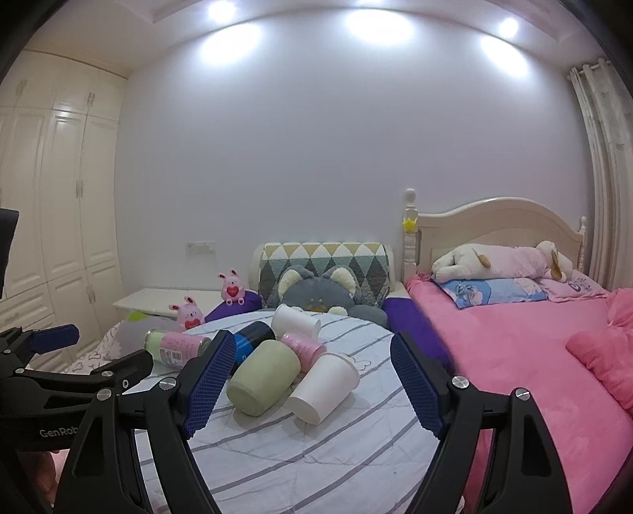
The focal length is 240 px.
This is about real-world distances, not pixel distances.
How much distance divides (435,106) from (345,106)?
0.535 metres

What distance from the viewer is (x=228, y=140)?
4.144ft

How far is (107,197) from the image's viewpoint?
140.3cm

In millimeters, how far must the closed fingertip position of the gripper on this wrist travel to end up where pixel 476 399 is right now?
88

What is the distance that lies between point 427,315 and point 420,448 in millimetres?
775

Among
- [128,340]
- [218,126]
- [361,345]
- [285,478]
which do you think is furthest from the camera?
[218,126]

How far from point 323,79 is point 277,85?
273 millimetres

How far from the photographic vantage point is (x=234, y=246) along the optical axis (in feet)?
4.674

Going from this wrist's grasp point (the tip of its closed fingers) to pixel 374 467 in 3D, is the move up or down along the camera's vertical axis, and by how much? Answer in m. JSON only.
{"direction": "down", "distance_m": 0.173}

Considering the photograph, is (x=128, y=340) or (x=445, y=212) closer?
(x=128, y=340)

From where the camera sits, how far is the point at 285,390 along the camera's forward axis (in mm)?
316

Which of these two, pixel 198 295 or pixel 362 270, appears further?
pixel 198 295

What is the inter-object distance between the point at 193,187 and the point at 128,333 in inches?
37.98

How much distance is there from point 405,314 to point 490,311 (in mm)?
383

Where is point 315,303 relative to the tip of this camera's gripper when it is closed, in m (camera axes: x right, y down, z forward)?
(0.011, 0.101, 0.906)

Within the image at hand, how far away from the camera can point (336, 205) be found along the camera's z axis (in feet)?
4.200

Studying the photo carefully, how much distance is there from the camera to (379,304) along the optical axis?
112.2 centimetres

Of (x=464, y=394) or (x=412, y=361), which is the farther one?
(x=412, y=361)

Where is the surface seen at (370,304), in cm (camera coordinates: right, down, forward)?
(27.2, 15.8, 112.1)

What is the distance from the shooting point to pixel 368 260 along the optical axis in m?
1.169

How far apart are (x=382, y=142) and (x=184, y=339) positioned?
1.279 m

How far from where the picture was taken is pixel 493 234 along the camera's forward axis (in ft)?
3.754

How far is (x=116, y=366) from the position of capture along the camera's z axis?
0.302 feet

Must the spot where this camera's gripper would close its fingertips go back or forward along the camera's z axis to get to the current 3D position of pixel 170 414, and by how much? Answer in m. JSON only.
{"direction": "back", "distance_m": 0.072}

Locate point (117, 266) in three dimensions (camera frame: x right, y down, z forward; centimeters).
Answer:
(-163.9, -4.0, 157.6)

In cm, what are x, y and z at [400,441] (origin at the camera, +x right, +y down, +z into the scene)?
(10.3, 20.0, 22.2)

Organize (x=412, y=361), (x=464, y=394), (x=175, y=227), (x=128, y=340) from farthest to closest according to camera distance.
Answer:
(x=175, y=227)
(x=128, y=340)
(x=412, y=361)
(x=464, y=394)
